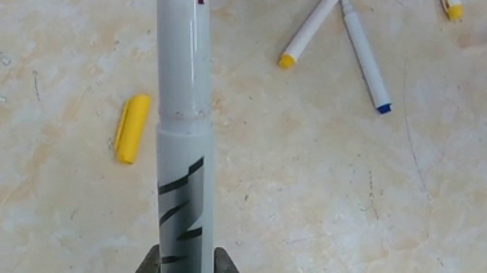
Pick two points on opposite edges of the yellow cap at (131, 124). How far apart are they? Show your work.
True size ≈ 4.2 cm
Edges: (122, 162), (140, 94)
Apparent size = √((140 - 122)² + (162 - 94)²) = 70 px
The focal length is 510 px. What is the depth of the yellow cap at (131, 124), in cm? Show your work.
Depth = focal length × true size / apparent size = 510 × 4.2 / 70 = 30.6 cm
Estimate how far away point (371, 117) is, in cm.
33.7
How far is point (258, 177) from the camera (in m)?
0.318
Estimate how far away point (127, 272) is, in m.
0.297
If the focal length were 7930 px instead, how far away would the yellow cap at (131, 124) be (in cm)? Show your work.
Depth = focal length × true size / apparent size = 7930 × 4.2 / 70 = 475.8 cm
